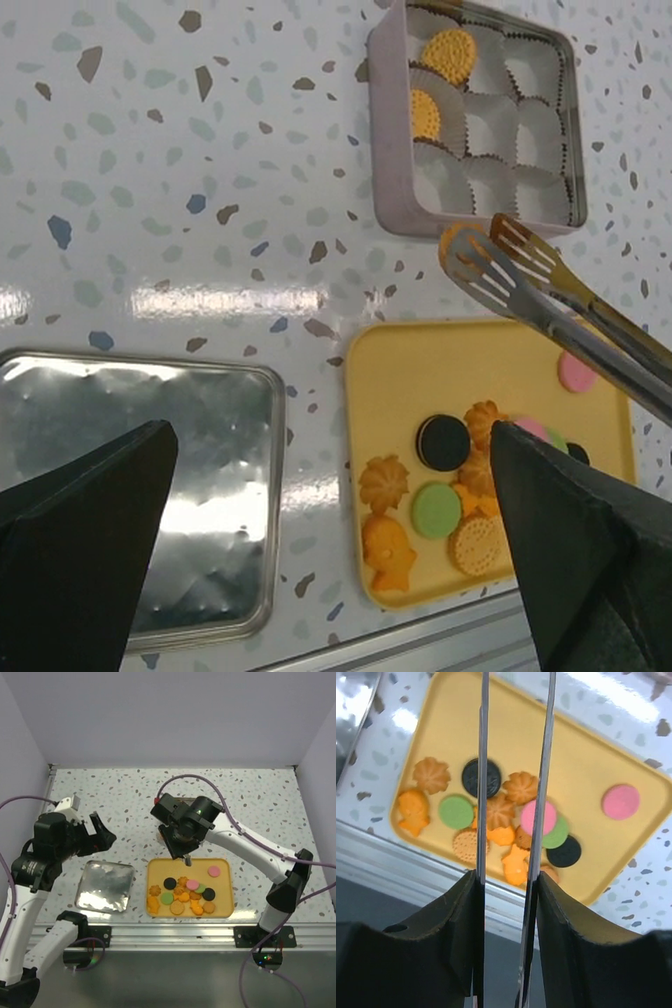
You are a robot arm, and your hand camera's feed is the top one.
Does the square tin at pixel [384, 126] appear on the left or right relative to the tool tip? right
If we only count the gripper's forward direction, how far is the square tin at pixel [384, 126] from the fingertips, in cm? 33.0 cm
